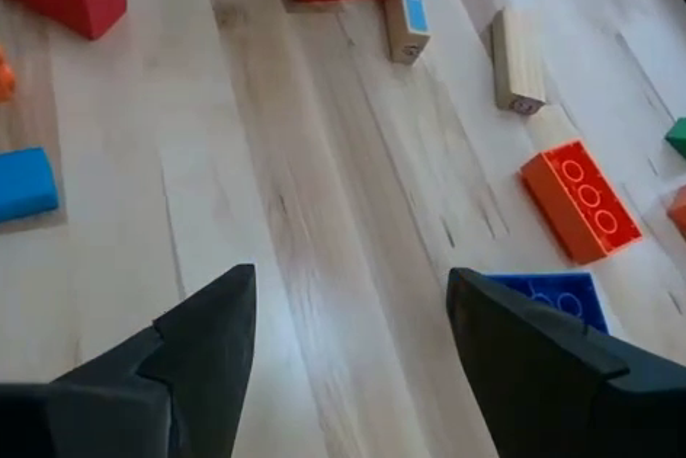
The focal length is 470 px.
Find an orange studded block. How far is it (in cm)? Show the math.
Position in the image: (593, 226)
Edges: (544, 152), (611, 253)
Apparent size = sqrt((611 - 544)^2 + (253 - 152)^2) = 121 px
True size ≈ 6.4 cm
Distance from the camera = focal length * true size / apparent size = 470 * 6.4 / 121 = 24.9 cm
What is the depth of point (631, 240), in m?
0.25
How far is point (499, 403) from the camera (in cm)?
8.3
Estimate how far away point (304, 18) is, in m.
0.29
